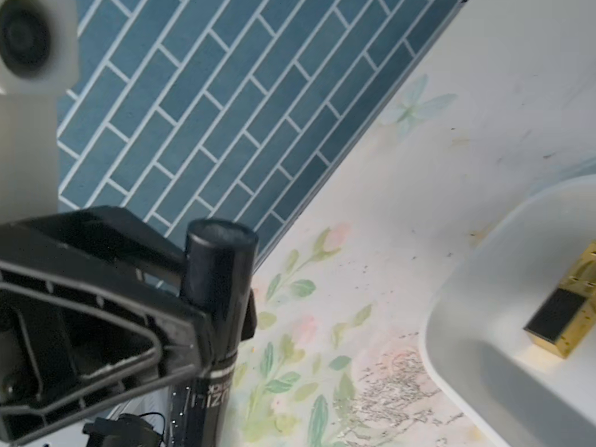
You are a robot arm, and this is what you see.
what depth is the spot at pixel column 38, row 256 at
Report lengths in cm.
9.6 centimetres from the camera.

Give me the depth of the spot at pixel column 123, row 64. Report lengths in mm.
Depth: 546 millimetres.

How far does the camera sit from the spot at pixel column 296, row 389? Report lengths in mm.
425 millimetres from the camera.

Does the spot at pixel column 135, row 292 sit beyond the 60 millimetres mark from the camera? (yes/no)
yes

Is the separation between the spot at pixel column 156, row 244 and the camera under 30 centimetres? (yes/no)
yes

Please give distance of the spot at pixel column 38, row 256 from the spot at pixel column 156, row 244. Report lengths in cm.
Around 4.2 centimetres, point to point.

